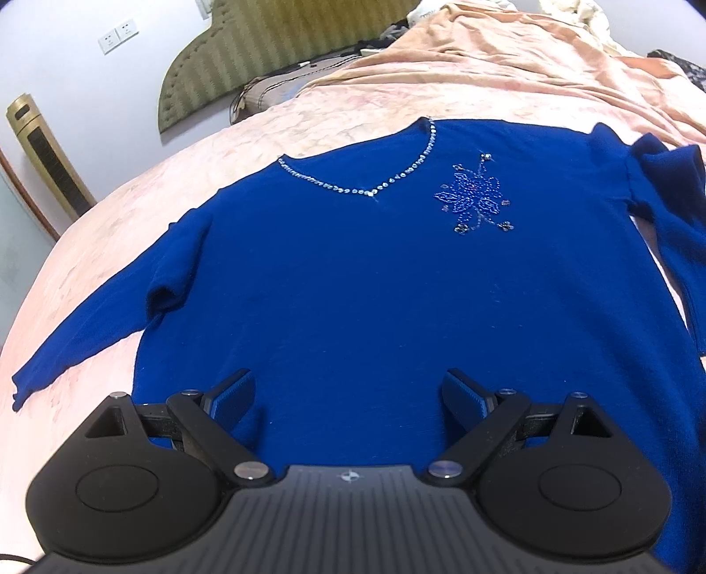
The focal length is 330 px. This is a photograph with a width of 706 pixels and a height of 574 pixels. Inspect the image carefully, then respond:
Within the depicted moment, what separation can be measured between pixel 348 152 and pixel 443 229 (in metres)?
0.181

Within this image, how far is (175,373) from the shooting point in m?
0.212

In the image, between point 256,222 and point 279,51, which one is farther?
point 279,51

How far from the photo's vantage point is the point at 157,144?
116.0 cm

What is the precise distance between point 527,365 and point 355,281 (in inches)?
4.85

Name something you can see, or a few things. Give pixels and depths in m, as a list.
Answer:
- beaded neckline (370,193): 0.291 m
- pink-covered bed (110,212): 0.525 m

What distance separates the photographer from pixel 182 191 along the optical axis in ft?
1.457

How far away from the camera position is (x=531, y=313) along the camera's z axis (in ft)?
0.558

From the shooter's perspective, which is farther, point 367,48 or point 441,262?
point 367,48

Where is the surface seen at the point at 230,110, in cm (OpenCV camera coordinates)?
(-51.5, -79.8, 121.2)

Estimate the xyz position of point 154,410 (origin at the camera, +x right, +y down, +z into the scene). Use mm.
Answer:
(-61, 36, 86)

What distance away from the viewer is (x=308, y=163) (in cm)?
36.4

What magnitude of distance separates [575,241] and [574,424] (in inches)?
6.52

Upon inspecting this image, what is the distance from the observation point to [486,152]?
0.950 feet

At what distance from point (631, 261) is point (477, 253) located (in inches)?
4.61

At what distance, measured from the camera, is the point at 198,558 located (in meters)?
0.035

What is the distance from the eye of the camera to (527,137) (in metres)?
0.286

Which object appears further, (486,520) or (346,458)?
(346,458)
